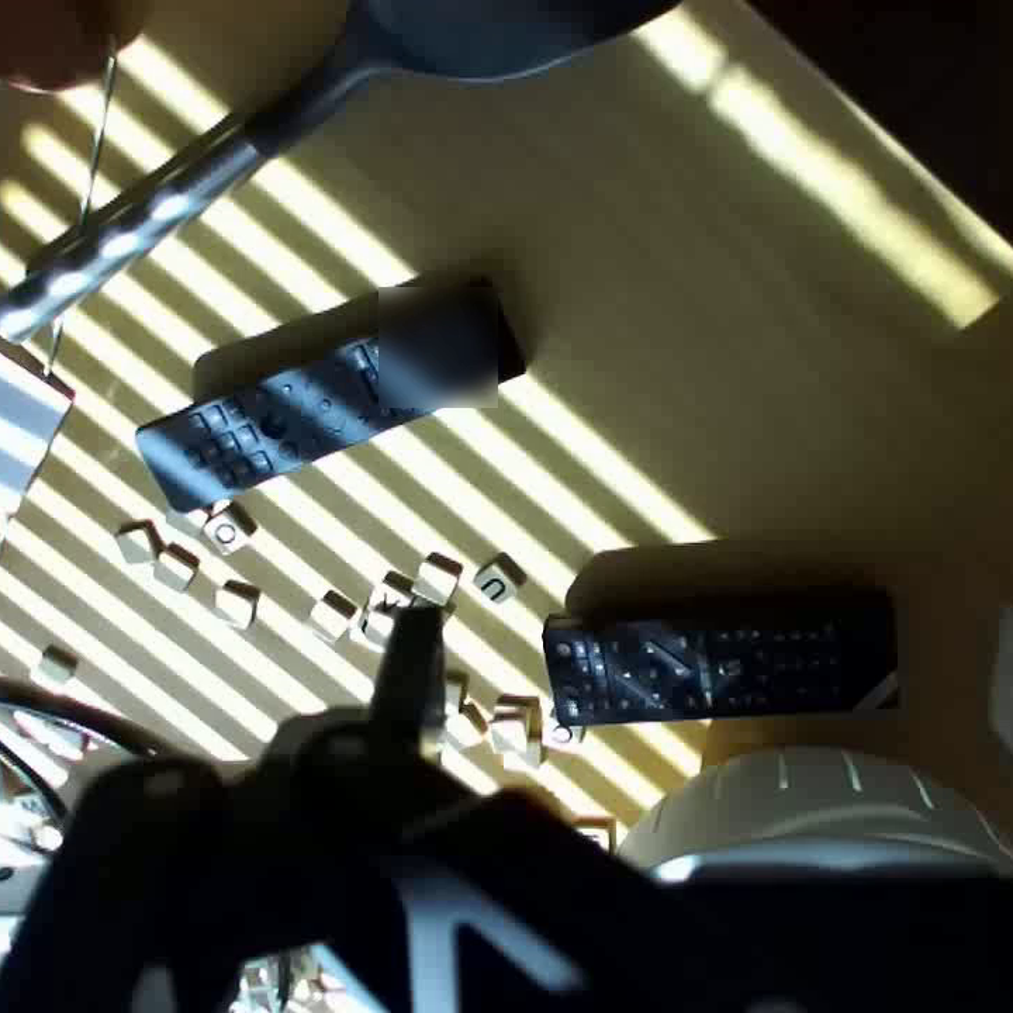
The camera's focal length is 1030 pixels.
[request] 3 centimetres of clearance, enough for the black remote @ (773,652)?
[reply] No.
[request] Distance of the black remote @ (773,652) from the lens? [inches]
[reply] ~18.4 inches.
